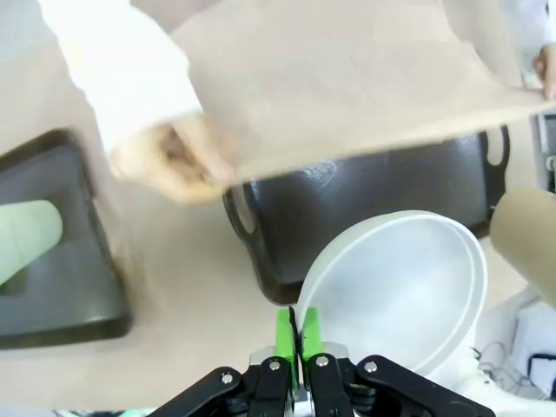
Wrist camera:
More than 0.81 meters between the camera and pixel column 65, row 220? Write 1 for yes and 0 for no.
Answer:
0
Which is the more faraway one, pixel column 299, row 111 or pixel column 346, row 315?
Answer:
pixel column 299, row 111
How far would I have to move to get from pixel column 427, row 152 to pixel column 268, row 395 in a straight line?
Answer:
0.457 meters
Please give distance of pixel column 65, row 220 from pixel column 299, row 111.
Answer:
0.323 meters
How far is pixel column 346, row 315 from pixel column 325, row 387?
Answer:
0.079 meters
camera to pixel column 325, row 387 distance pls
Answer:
0.088 meters
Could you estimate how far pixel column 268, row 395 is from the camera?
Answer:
0.087 meters
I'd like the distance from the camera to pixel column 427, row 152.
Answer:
0.443 meters
